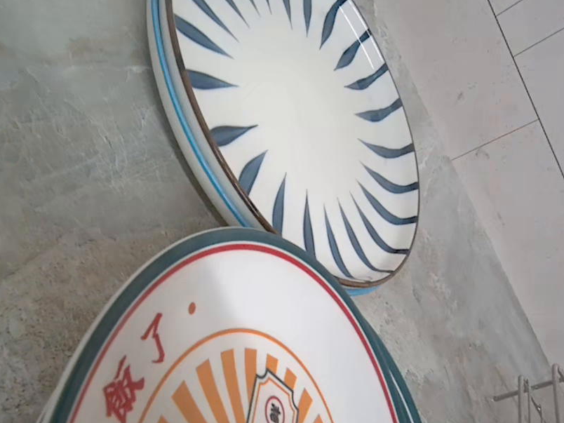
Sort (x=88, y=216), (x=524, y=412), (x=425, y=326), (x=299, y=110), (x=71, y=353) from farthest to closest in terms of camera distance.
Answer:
1. (x=524, y=412)
2. (x=425, y=326)
3. (x=299, y=110)
4. (x=88, y=216)
5. (x=71, y=353)

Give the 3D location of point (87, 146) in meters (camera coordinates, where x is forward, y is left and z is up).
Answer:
(0.177, 0.075, 0.022)

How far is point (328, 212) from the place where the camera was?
0.853ft

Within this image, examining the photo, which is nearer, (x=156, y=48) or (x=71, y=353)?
(x=71, y=353)

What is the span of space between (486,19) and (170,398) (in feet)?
1.528

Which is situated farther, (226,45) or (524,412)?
(524,412)

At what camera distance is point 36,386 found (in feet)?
0.432

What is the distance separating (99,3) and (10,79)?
6.2 cm

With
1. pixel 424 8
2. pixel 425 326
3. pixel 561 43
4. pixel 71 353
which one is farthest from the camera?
pixel 424 8

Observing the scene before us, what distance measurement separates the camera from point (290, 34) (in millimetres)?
289

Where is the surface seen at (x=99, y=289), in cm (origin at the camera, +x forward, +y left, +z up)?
(16.0, 6.6, -2.7)

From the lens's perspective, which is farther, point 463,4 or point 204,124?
point 463,4

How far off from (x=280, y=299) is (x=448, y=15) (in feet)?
1.332

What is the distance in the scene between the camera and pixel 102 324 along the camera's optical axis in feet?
0.316

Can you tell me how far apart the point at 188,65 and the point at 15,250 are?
10.6cm

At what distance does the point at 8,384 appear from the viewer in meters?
0.126

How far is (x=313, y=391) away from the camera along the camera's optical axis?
17.6 centimetres

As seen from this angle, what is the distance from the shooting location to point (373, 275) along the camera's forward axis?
0.261 metres

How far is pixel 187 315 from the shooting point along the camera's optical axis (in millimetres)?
129

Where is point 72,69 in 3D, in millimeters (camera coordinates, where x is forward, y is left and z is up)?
(184, 83, 51)

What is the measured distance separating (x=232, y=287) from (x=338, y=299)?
60 mm

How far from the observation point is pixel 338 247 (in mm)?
254

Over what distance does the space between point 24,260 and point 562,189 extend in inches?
20.18
